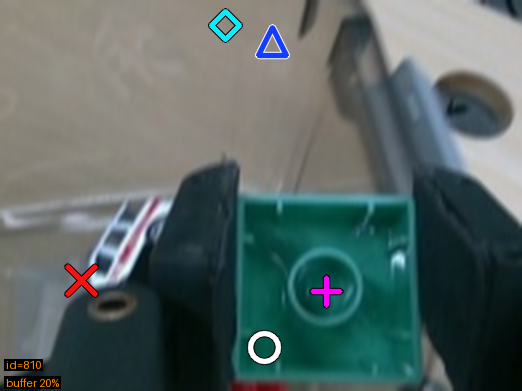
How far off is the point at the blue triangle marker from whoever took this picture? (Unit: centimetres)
21.4
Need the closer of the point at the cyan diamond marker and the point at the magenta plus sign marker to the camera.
point at the magenta plus sign marker
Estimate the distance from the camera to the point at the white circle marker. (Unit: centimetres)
9.9
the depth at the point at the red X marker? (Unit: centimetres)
26.7
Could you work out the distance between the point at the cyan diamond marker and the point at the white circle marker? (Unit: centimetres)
14.0
